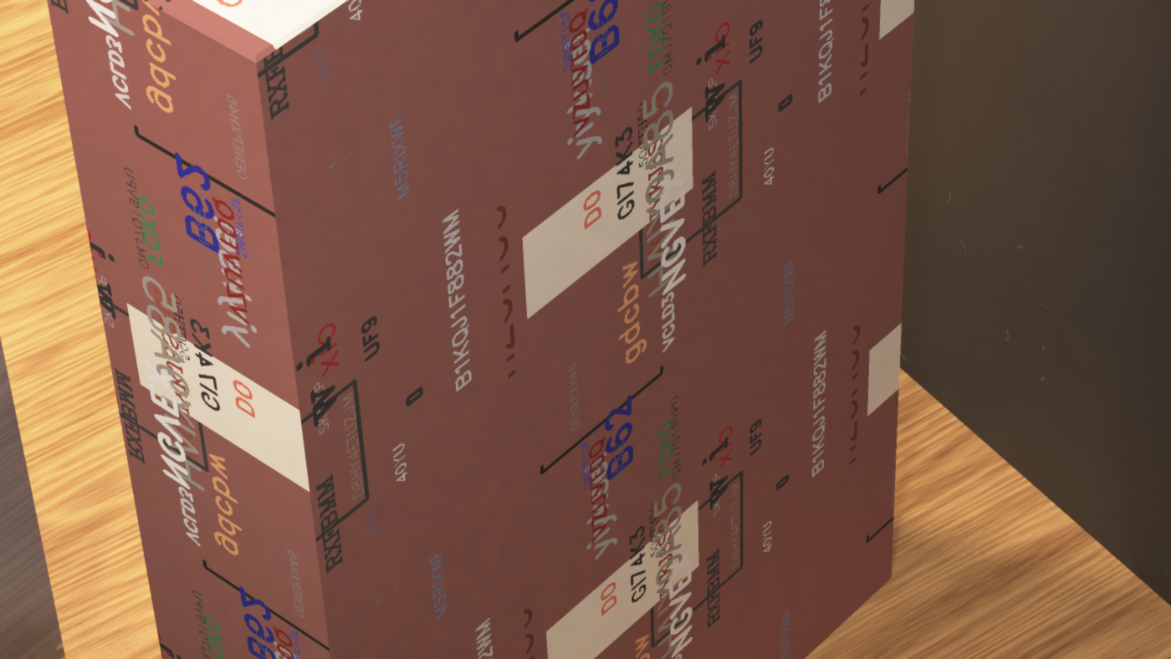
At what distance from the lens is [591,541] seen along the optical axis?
2.473 feet

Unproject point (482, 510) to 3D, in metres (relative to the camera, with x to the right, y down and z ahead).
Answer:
(-0.021, 0.037, 0.712)

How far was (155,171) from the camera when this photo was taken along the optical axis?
0.632 metres

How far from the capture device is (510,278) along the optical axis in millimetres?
681

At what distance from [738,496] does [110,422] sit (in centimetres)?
21.4

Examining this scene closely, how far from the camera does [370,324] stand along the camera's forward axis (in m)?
0.650

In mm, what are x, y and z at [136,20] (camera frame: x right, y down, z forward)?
(-78, -54, 607)

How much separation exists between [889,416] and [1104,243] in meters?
0.066

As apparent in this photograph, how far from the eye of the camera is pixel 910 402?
93.2 cm

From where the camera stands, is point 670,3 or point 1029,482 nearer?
point 670,3

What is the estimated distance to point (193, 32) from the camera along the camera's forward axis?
0.597 m

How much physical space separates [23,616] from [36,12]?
0.301 metres

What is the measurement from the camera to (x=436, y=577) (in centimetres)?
71.0

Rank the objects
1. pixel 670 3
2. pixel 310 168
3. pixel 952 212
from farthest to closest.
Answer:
pixel 952 212
pixel 670 3
pixel 310 168

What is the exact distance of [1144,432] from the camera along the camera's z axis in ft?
2.794

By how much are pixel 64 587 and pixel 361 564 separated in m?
0.227

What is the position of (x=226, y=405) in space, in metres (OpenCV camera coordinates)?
(-0.069, 0.014, 0.663)

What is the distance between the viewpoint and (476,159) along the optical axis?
0.653 metres

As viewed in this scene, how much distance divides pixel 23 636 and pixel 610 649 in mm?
145

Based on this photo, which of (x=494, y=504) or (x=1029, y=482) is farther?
(x=1029, y=482)

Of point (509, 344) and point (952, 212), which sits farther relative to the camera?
point (952, 212)

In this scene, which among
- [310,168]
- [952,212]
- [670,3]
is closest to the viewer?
[310,168]

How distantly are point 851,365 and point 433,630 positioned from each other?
144 millimetres
